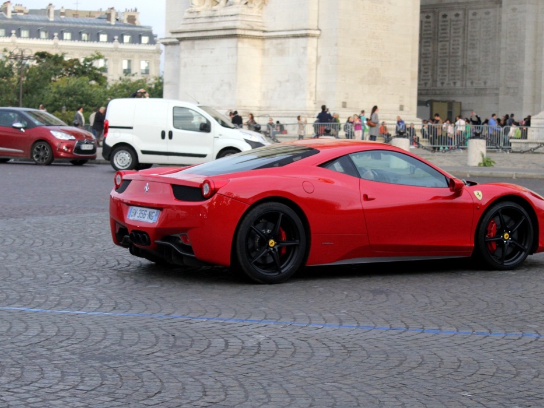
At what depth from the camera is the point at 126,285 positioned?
7760mm

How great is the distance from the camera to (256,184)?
7.73 metres

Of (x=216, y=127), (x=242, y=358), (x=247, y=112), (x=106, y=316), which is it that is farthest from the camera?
(x=247, y=112)

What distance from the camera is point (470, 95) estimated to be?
40998mm

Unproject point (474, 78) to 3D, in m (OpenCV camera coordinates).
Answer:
(7.93, -4.91, 40.75)

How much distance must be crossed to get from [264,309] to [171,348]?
1.30 meters

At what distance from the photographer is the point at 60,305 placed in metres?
6.88

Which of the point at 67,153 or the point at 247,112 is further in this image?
the point at 247,112

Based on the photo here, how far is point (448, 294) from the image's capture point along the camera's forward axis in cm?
762

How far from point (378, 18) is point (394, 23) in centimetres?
65

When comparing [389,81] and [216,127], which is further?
[389,81]

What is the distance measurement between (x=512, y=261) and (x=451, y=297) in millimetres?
1631

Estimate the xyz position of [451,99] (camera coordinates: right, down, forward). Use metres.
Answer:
(7.12, -4.16, 41.44)

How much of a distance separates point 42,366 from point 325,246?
10.6 ft

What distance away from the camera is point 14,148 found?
2477cm

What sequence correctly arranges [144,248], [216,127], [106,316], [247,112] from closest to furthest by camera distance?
[106,316]
[144,248]
[216,127]
[247,112]

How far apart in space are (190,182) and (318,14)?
80.6ft

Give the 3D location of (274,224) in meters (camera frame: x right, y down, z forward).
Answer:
(0.02, 0.15, 7.82)

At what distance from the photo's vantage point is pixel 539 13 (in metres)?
38.6

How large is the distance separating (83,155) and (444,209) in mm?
17068

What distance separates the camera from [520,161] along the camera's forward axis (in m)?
26.1

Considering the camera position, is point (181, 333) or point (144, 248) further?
point (144, 248)

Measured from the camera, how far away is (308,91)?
104ft
